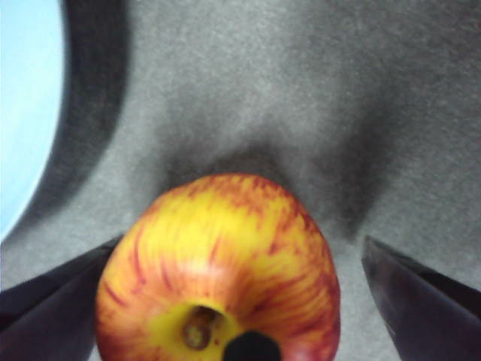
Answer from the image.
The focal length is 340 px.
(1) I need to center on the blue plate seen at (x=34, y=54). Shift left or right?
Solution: left
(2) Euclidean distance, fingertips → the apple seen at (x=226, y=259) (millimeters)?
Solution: approx. 58 mm
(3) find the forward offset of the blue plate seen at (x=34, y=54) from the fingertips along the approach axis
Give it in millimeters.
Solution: approx. 17 mm
